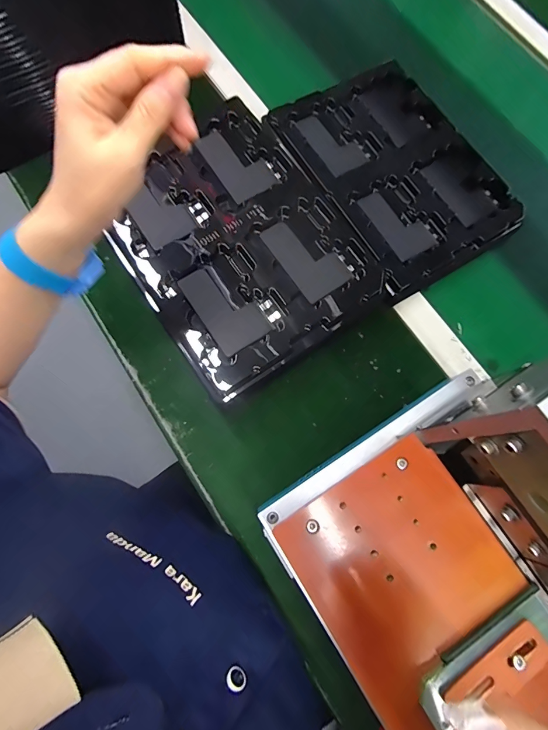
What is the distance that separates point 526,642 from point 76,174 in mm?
420

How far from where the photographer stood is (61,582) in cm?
20.5

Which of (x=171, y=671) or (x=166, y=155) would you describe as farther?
(x=166, y=155)

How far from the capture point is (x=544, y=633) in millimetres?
256

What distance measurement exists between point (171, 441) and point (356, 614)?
0.779 ft

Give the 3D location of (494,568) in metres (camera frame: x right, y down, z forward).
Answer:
(0.160, 0.148, 0.272)

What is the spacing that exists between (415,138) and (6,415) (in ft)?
1.792

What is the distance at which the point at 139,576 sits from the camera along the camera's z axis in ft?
0.731

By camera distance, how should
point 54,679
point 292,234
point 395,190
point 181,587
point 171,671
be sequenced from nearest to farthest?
point 54,679 < point 171,671 < point 181,587 < point 292,234 < point 395,190

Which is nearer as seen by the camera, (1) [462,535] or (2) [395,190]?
(1) [462,535]

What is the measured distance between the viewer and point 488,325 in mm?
451

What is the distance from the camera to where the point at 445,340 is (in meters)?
0.438

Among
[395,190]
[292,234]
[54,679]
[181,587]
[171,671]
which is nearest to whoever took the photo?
[54,679]

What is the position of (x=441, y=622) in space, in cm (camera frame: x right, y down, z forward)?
(11.9, 18.3, 26.5)

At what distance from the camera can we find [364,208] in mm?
448

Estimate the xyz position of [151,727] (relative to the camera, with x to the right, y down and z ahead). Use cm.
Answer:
(-5.3, 15.5, 16.0)

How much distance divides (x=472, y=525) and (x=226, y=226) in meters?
0.347

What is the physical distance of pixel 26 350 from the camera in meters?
0.343

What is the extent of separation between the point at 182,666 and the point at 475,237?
0.486 metres

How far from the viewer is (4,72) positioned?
1.341 feet

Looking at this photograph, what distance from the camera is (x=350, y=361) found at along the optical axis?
430 mm

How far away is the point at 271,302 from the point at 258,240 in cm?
6.9

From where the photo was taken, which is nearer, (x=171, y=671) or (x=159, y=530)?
(x=171, y=671)
